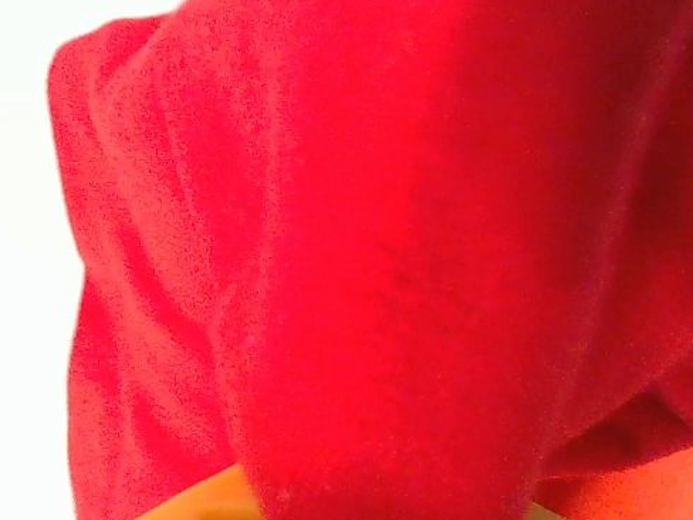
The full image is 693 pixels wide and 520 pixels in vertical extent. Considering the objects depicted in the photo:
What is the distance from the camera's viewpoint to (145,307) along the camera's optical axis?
4.48 inches

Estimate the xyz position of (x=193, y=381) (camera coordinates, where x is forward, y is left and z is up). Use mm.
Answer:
(109, 30, -24)

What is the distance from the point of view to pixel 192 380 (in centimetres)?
10.9

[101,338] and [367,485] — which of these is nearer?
[367,485]

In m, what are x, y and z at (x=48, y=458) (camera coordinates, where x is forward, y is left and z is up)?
(0.199, 0.108, -0.072)

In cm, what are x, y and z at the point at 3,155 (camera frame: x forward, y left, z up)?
(18.8, 11.5, 3.5)

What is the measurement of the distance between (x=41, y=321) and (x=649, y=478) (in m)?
0.20

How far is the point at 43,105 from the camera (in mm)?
187

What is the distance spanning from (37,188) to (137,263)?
0.10 metres

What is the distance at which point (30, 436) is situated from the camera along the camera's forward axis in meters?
0.20

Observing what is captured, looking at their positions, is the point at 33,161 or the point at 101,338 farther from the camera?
the point at 33,161

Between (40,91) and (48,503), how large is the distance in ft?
0.48

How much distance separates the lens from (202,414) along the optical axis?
11.1 cm

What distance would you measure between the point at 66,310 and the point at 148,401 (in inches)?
3.67

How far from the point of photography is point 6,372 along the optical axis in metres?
0.20

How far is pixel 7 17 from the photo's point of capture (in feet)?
0.60

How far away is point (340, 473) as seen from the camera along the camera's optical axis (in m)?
0.05

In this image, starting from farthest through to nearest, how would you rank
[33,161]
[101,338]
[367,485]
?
[33,161]
[101,338]
[367,485]

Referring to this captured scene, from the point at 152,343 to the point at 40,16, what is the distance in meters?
0.13

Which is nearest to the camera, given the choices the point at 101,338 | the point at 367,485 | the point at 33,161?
the point at 367,485

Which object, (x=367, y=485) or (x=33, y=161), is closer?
(x=367, y=485)

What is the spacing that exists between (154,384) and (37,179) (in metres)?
0.11

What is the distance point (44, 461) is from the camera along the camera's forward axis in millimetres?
199
